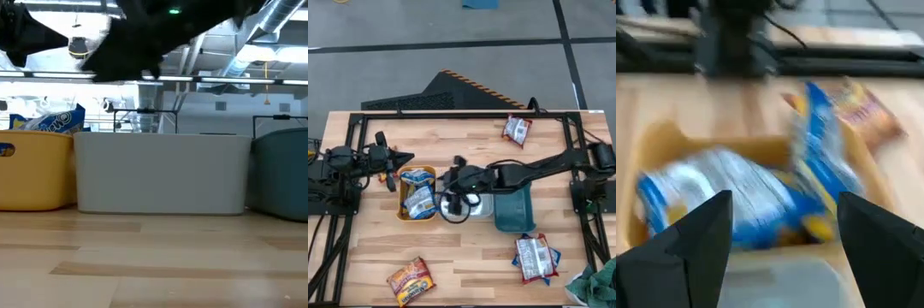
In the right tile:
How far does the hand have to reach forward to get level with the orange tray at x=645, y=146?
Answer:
6 inches
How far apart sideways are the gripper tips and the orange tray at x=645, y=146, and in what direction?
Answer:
5 inches to the left
